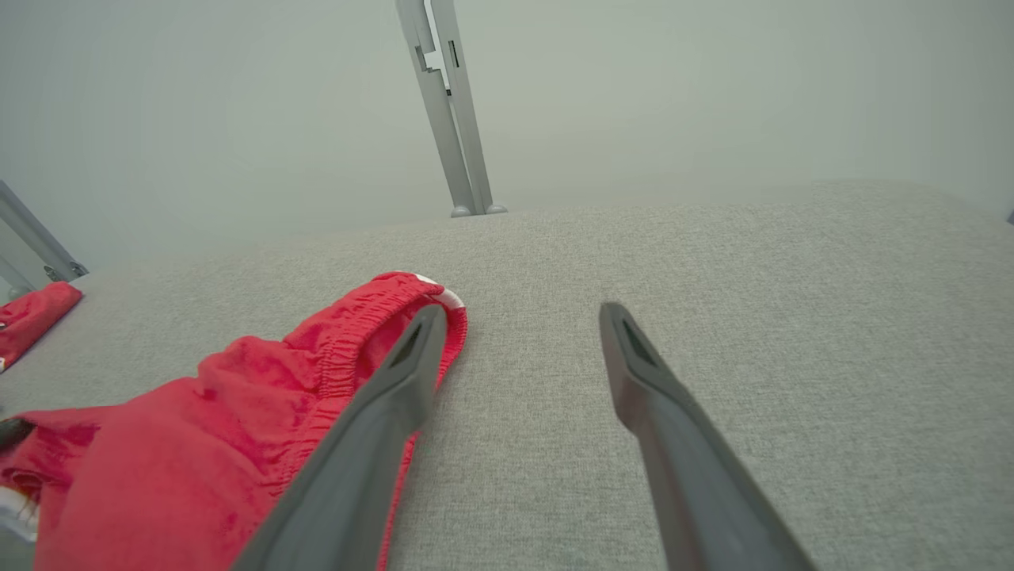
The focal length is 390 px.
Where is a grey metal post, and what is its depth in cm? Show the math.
Pixel: (447, 102)
Opposite edges: (426, 112), (472, 100)
Apparent span = √((472 - 426)² + (112 - 100)²) = 48 px
Real span ≈ 7.8 cm
Distance = focal length × real span / apparent span = 390 × 7.8 / 48 = 63.4 cm
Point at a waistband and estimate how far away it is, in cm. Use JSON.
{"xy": [348, 349], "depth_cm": 19.0}
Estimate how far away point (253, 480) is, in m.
0.150
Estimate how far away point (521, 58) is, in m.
0.561
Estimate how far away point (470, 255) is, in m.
0.339
